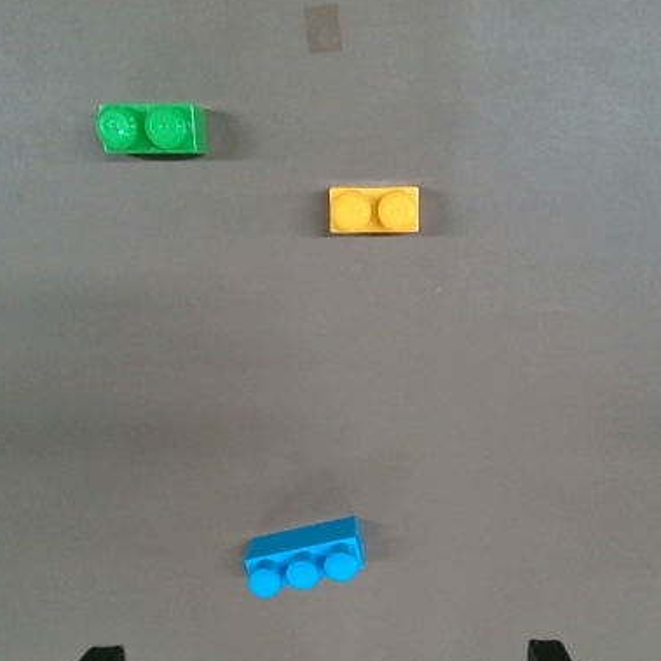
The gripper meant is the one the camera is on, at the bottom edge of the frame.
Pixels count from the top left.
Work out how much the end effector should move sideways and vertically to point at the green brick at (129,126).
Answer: Slide 14.9 centimeters left and 21.6 centimeters up.
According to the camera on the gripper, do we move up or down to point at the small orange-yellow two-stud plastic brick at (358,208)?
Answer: Shift up, then it points at the small orange-yellow two-stud plastic brick at (358,208).
